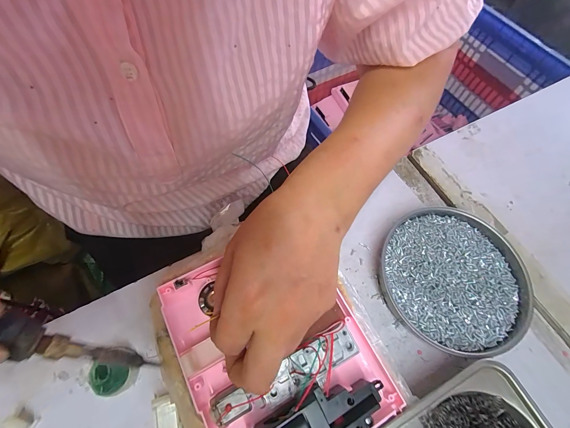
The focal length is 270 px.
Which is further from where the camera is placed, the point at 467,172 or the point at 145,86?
the point at 467,172

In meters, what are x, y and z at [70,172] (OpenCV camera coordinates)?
(-0.162, -0.031, 0.206)

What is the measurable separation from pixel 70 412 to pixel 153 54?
0.915 ft

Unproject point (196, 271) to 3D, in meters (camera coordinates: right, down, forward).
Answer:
(-0.076, 0.049, 0.232)

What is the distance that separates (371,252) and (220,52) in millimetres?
225

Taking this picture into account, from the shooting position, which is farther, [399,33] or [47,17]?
[399,33]

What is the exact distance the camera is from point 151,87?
186 mm

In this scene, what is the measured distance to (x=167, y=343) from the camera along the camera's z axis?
20.4 cm

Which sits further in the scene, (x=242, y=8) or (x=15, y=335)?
(x=242, y=8)

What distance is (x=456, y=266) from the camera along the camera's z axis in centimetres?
27.4

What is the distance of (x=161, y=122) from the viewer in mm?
197

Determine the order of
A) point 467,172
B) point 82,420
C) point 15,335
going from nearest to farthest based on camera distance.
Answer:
point 15,335 → point 82,420 → point 467,172

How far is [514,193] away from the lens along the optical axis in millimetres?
317

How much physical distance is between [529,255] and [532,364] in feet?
0.343

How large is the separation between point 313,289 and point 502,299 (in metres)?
0.209

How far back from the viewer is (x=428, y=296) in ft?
0.860

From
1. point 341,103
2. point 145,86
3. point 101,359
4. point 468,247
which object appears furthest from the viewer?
point 341,103

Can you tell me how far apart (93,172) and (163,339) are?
0.448 feet

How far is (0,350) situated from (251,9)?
0.230 metres

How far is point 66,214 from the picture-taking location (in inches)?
11.90

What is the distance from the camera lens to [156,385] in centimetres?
22.8

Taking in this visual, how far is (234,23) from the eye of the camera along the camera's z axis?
0.175m

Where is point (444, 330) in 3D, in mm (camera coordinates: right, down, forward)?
(142, 104, 244)
